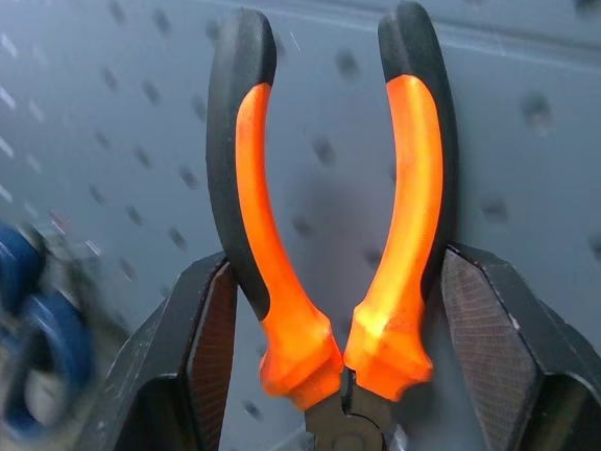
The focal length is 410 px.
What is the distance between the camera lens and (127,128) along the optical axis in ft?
0.47

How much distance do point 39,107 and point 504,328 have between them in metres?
0.18

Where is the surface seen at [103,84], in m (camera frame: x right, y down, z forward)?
(-0.070, -0.050, 0.145)

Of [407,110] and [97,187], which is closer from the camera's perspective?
[407,110]

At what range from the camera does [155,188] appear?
5.49 inches

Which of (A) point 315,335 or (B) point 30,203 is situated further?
(B) point 30,203

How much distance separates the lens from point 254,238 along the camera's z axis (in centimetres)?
8.5

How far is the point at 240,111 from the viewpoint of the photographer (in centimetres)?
8.1

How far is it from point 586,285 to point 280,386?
7.2 cm

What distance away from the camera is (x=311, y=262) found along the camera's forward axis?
0.12 m

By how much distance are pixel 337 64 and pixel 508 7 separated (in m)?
0.04

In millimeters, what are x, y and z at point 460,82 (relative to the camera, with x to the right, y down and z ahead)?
(37, -33, 96)

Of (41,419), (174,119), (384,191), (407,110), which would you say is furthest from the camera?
(41,419)

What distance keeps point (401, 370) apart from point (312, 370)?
0.02 meters

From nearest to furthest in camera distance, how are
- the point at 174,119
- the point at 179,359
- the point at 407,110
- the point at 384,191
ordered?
the point at 179,359 → the point at 407,110 → the point at 384,191 → the point at 174,119

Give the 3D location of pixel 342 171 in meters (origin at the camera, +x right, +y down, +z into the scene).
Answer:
(0.011, -0.014, 0.111)

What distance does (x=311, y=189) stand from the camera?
11.6 centimetres

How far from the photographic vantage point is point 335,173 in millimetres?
112

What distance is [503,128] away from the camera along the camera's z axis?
9.3cm

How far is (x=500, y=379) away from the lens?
71 mm

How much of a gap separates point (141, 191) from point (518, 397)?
126 mm

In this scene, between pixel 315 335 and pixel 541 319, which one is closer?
pixel 541 319

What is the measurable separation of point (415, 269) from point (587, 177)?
42mm
